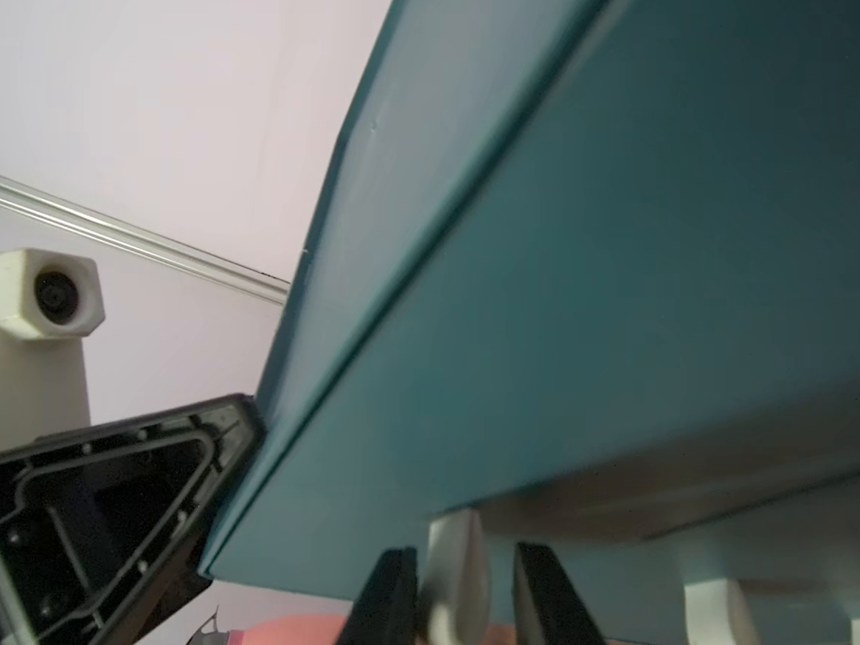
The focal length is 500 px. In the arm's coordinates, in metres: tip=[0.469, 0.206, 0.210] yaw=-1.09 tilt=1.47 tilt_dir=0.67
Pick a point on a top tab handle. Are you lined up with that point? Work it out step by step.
Top tab handle: pixel (456, 586)
Where the gripper would land, going straight down: (696, 642)
Gap right in the picture ≈ 0.008 m (measured parallel to the ground, though from here the point appears left of the landing spot)
Gap up in the picture ≈ -0.006 m (measured parallel to the ground, though from here the point appears above the landing spot)
Picture right, in the arm's axes = (cos(yaw), sin(yaw)) = (cos(-1.09), sin(-1.09)) = (0.462, -0.887)
Picture up, in the arm's axes = (-sin(yaw), cos(yaw)) = (0.887, 0.462)
Move = gap right × picture right + gap up × picture up = 0.008 × (0.462, -0.887) + (-0.006) × (0.887, 0.462) = (-0.002, -0.010) m
Target = tip + move = (0.469, 0.206) + (-0.002, -0.010) = (0.467, 0.196) m
Distance to move = √((-0.002)² + (-0.010)²) = 0.010 m
Lined up (within 0.02 m)? 0.010 < 0.02, so yes
